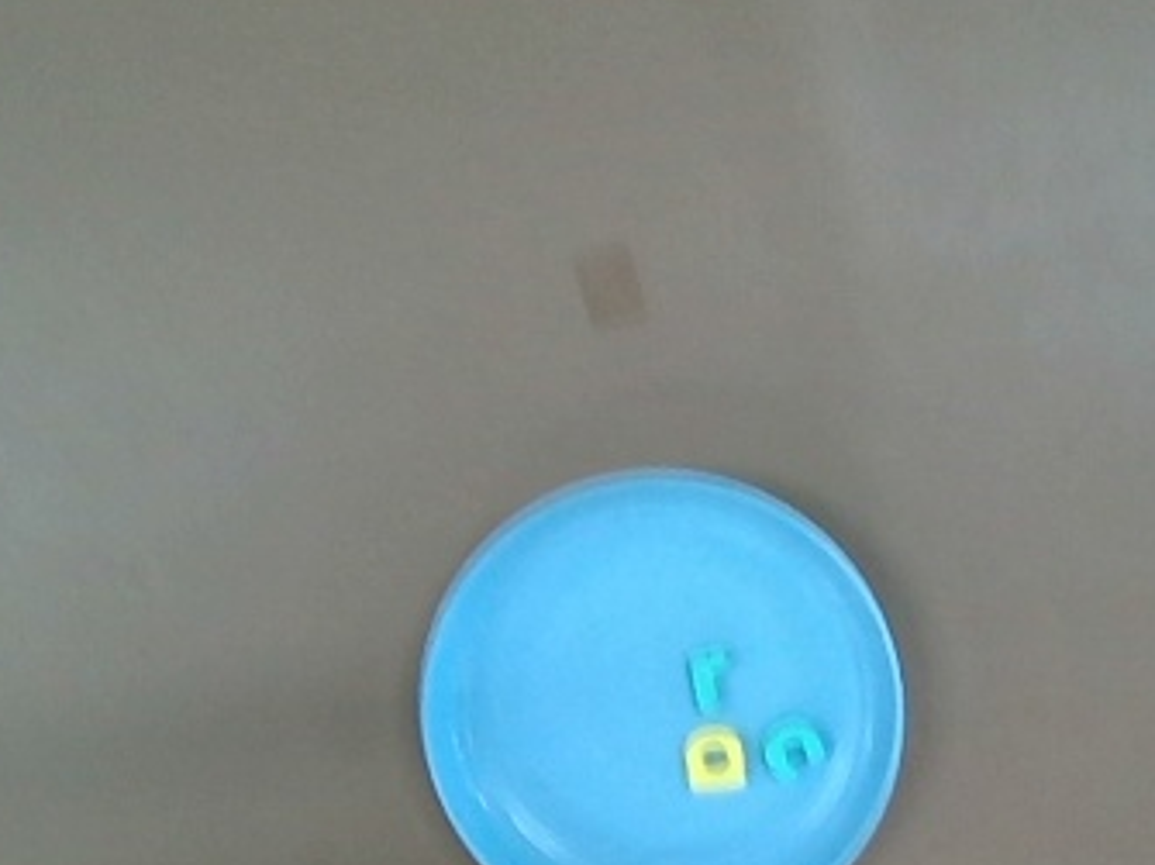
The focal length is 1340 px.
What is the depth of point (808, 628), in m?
0.560
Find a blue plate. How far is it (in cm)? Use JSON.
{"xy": [663, 684], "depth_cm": 56.4}
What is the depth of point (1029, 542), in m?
0.562
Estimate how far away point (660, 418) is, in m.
0.554
